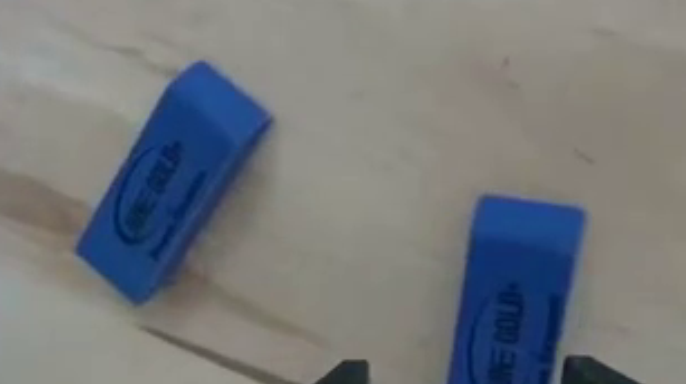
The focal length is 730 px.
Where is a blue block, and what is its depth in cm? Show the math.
Pixel: (526, 242)
Edge pixels: (458, 321), (557, 340)
Size in the image = √((557 - 458)² + (340 - 321)²) = 101 px
Actual size ≈ 1.8 cm
Depth = focal length × actual size / size in the image = 730 × 1.8 / 101 = 13.0 cm
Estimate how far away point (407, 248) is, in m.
0.139
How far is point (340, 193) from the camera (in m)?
0.141
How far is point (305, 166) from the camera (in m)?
0.142
